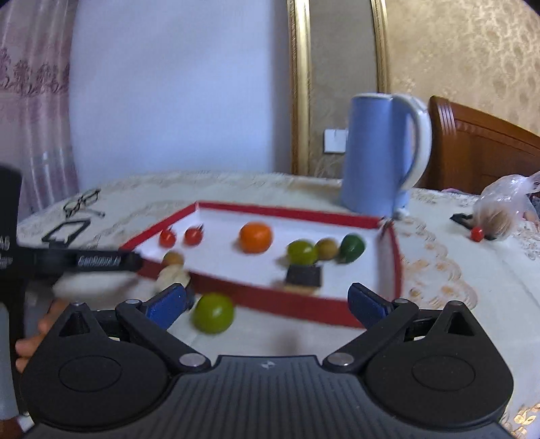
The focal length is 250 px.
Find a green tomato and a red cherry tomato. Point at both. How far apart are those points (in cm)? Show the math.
Green tomato: pixel (214, 310), depth ≈ 19.5 cm
Red cherry tomato: pixel (194, 233), depth ≈ 34.4 cm
Gap across the image ≈ 8.3 cm
Depth gap = 34.4 − 19.5 = 14.9 cm
Total distance = √(gap across the image² + depth gap²) = √(8.3² + 14.9²) = 17.1 cm
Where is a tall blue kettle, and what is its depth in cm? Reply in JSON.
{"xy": [383, 165], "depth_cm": 41.2}
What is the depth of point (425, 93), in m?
0.858
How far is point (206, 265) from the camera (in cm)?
30.1
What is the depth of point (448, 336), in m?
0.056
